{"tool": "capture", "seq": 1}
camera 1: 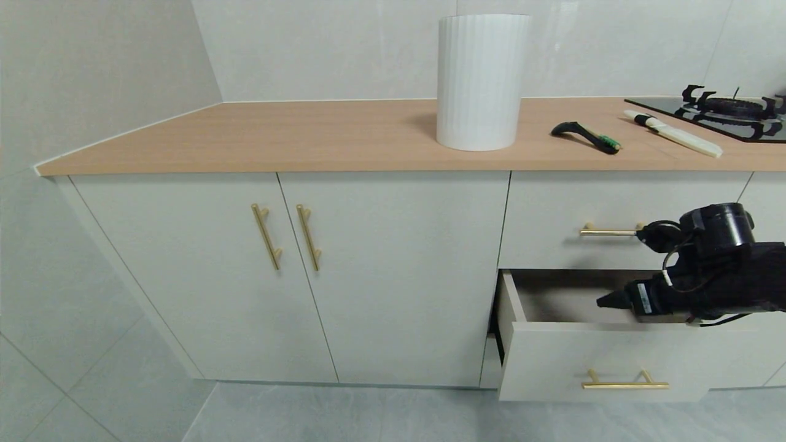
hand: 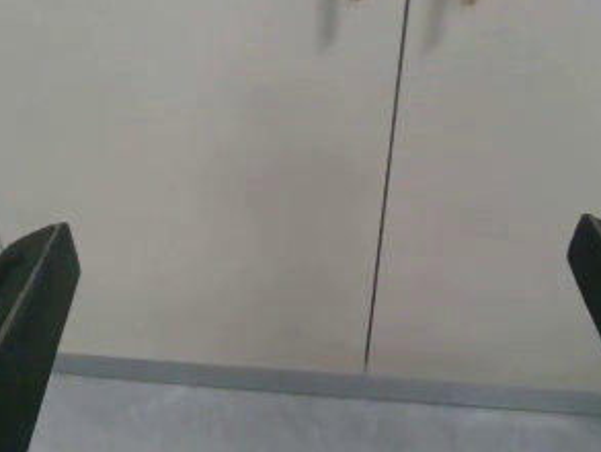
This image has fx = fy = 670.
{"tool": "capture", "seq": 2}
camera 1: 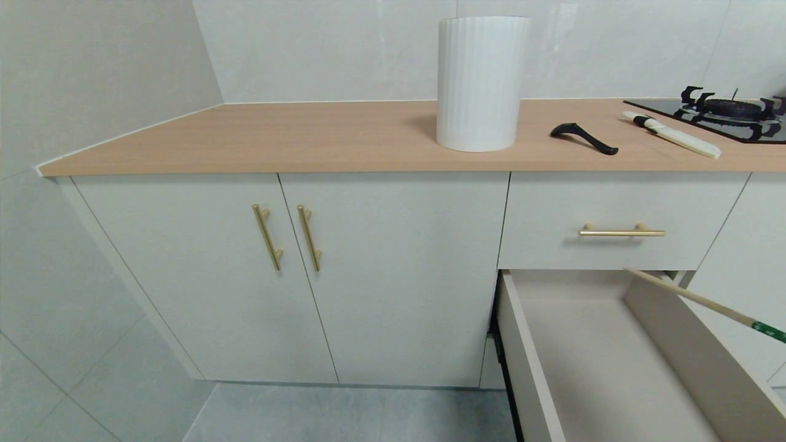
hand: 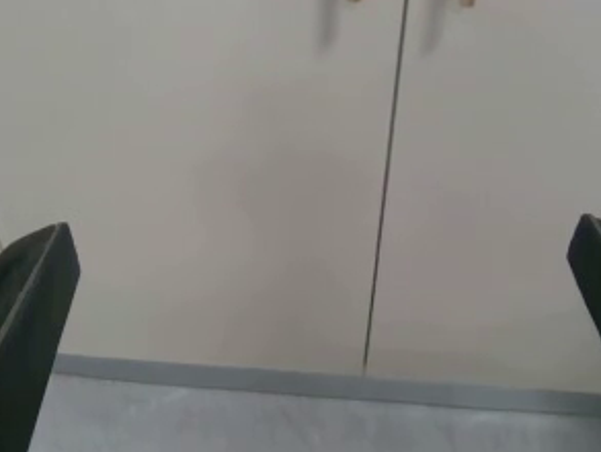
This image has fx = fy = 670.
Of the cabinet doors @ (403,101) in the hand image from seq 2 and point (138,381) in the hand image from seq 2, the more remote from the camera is point (138,381) in the hand image from seq 2.
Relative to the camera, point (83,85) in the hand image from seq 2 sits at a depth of 57.0 cm.
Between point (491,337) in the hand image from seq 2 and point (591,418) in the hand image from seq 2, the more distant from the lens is point (591,418) in the hand image from seq 2.
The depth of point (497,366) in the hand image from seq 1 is 77.0 cm.
